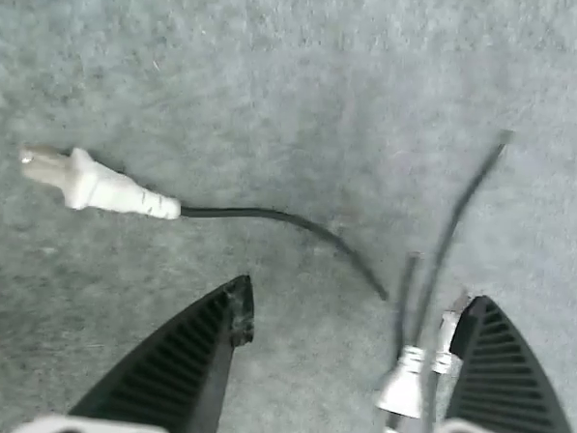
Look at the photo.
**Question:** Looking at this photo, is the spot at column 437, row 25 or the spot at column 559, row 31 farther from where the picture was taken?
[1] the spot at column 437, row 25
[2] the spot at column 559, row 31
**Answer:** [2] the spot at column 559, row 31

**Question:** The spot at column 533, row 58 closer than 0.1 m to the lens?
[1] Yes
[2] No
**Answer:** [2] No

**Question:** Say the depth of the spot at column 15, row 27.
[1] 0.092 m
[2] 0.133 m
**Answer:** [2] 0.133 m

